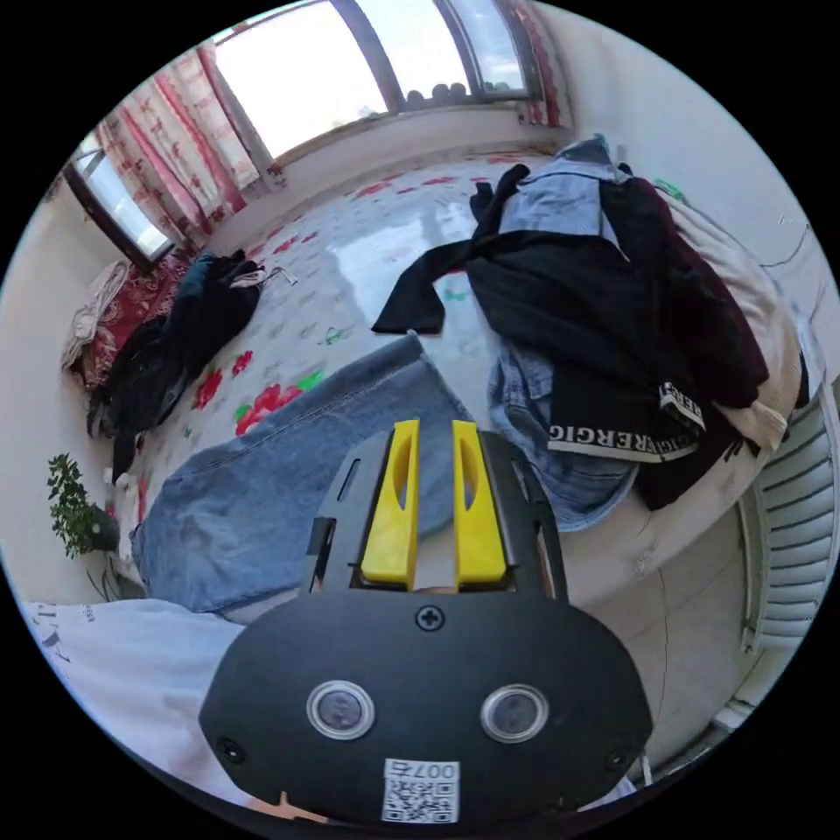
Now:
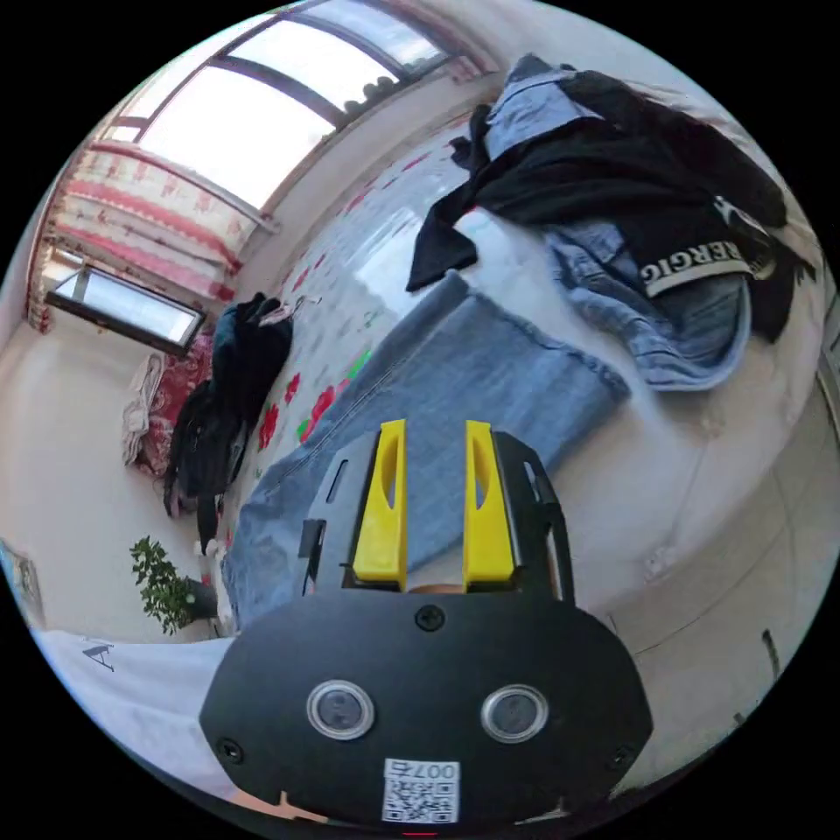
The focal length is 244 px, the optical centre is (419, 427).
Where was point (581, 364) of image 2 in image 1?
hidden
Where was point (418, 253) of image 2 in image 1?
[394, 296]
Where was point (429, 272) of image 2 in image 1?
[395, 322]
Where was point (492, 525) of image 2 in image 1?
moved
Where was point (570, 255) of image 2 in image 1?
[508, 378]
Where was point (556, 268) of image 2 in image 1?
[494, 381]
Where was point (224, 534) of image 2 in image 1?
[138, 472]
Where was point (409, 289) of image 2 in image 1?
[374, 329]
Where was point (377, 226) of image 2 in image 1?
[378, 232]
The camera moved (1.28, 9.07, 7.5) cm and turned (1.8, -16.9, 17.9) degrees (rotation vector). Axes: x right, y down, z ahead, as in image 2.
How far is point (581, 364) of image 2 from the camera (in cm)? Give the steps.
In image 1: hidden, so can't triangulate
Estimated depth ≈ 20.9 cm
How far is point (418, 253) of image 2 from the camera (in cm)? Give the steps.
In image 1: (394, 296)
Lens distortion: too large to triangulate
Estimated depth ≈ 45.3 cm
